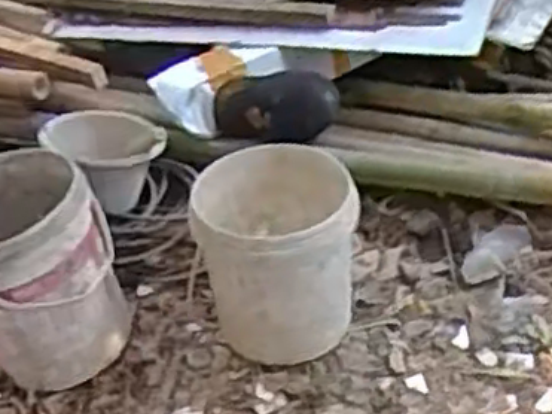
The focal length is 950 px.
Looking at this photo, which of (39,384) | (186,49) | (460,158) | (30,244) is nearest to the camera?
(30,244)

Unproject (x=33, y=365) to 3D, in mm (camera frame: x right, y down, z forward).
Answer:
(-482, 315, 1923)

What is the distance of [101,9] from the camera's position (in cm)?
271.8

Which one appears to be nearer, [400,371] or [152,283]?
[400,371]

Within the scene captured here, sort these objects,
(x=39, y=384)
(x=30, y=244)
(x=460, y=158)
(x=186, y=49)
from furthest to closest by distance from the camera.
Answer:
(x=186, y=49)
(x=460, y=158)
(x=39, y=384)
(x=30, y=244)

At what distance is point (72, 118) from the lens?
233.8 cm

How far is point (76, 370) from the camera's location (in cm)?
195.2

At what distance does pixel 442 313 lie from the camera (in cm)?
195.3

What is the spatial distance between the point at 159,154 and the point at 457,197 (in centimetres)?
69.0

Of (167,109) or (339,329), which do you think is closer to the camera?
(339,329)

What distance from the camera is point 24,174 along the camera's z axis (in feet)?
6.71

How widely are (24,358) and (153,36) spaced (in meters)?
1.04

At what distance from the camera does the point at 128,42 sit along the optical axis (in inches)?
103.43

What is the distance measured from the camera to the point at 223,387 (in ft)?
6.32

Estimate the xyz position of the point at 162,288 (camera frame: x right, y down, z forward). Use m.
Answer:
(-0.259, 0.186, 2.204)

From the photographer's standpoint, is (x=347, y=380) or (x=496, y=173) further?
(x=496, y=173)

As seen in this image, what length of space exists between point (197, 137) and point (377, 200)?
0.46 m

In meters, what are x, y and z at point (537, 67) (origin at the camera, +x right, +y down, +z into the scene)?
(0.652, -0.346, 2.348)

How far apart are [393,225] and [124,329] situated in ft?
2.15

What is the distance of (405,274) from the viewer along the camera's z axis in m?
2.06

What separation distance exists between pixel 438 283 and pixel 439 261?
0.255 ft

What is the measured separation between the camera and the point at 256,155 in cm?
199.7

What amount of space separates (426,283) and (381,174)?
0.31 metres
